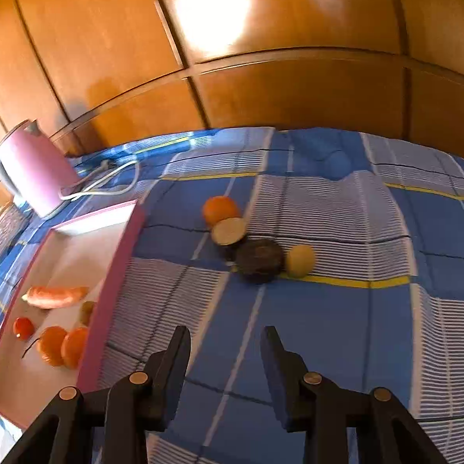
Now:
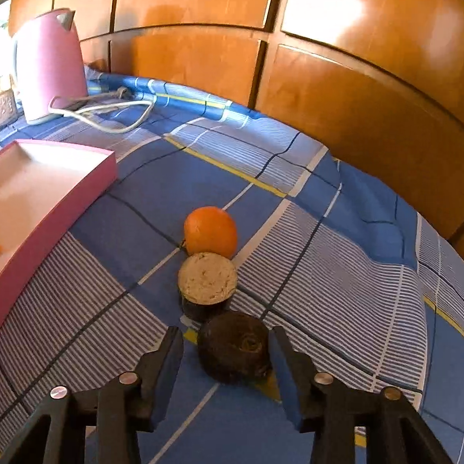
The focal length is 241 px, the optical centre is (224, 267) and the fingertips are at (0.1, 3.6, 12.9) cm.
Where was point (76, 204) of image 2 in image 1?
[130, 238]
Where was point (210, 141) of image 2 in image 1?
[193, 165]
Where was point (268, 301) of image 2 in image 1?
[273, 232]
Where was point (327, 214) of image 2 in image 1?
[290, 169]
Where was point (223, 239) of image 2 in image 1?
[228, 210]
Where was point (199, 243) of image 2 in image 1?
[216, 218]
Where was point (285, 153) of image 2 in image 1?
[246, 147]
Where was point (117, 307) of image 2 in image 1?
[186, 276]
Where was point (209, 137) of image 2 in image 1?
[191, 163]
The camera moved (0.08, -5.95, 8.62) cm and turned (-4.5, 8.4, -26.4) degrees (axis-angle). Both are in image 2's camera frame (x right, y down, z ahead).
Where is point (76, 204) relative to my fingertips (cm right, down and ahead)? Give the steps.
In image 1: (130, 238)
Lens distortion: too large to triangulate
Depth ≈ 16.2 cm
Right of the camera ≈ -11.9 cm
Down from the camera ≈ -5.0 cm
Offset = (right, down, depth) - fingertips = (-11.9, -5.0, 16.2) - (0.1, 3.6, 12.9) = (-12.0, -8.6, 3.3) cm
Would the fingertips close on that exact spot? no
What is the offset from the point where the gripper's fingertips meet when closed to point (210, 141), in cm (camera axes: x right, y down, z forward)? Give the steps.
In image 1: (193, 165)
Lens distortion: too large to triangulate
Depth ≈ 26.1 cm
Right of the camera ≈ -1.7 cm
Down from the camera ≈ -15.2 cm
Offset = (right, down, depth) - fingertips = (-1.7, -15.2, 26.1) - (0.1, 3.6, 12.9) = (-1.8, -18.8, 13.2) cm
Would the fingertips close on that exact spot? no
